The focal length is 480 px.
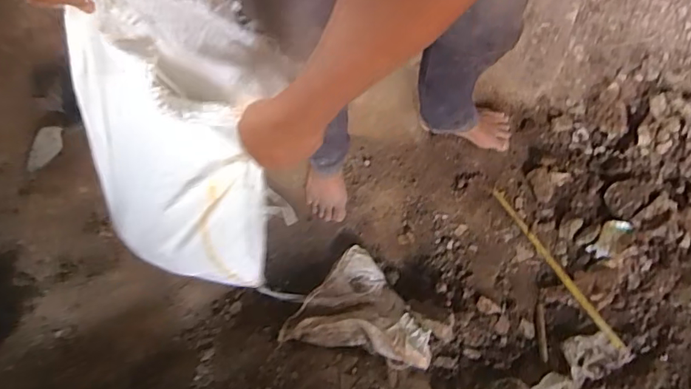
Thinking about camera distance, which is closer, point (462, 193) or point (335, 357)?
point (335, 357)

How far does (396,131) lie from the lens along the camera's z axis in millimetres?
1222

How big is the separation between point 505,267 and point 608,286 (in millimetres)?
213

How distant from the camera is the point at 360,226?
1.127 meters

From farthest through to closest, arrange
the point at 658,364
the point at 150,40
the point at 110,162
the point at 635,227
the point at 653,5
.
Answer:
the point at 653,5
the point at 635,227
the point at 658,364
the point at 110,162
the point at 150,40

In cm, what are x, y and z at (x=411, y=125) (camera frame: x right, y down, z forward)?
(16.7, -17.0, 122.2)

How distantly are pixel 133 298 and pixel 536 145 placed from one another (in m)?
1.006

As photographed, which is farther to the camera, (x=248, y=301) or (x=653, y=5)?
(x=653, y=5)

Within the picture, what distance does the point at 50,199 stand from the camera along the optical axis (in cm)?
116.4

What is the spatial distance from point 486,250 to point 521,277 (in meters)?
0.099

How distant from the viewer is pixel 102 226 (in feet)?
3.755

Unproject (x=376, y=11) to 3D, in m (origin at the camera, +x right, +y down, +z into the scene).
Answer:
(0.021, -0.125, 0.343)

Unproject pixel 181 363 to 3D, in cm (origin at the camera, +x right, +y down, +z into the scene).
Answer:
(-34.3, 35.7, 98.7)

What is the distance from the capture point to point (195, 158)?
69.2 centimetres

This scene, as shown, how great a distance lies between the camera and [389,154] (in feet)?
3.943

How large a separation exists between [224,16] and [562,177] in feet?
2.907

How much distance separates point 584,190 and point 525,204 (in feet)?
0.445

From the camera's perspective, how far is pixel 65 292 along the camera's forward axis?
1.080m

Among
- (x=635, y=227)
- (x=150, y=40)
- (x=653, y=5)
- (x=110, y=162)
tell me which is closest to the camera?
(x=150, y=40)

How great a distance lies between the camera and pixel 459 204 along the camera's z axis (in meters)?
1.139

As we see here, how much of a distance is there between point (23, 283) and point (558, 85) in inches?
52.95

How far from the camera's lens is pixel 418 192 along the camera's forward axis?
1.158 meters

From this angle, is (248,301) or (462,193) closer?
(248,301)
